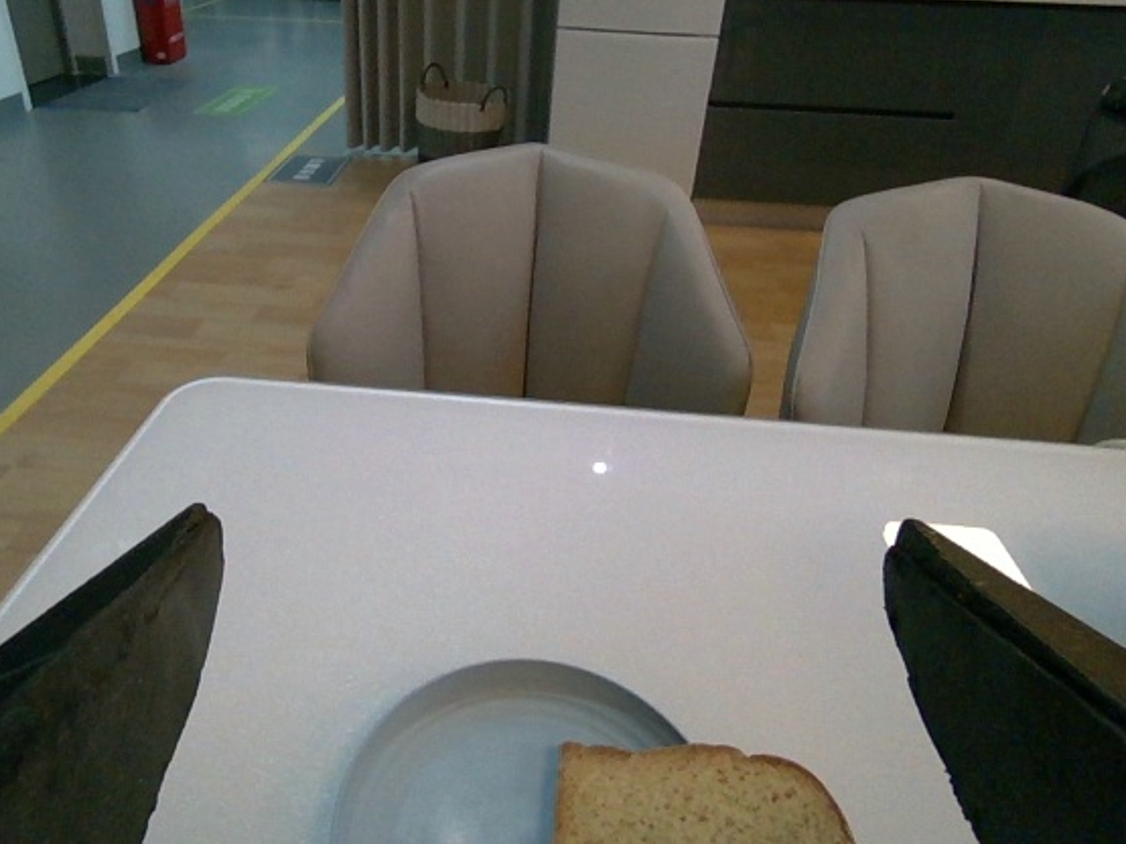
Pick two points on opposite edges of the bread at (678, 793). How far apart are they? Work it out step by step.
Real size ≈ 13.2 cm
Endpoints: (558, 793), (826, 793)
Apparent size = 826 − 558 = 268 px
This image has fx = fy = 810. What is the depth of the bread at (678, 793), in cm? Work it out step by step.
Depth = focal length × real size / apparent size = 810 × 13.2 / 268 = 39.9 cm
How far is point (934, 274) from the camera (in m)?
0.888
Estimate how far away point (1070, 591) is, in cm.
58.0
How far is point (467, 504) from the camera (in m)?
0.661
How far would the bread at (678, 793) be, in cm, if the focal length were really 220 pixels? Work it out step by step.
Depth = focal length × real size / apparent size = 220 × 13.2 / 268 = 10.8 cm
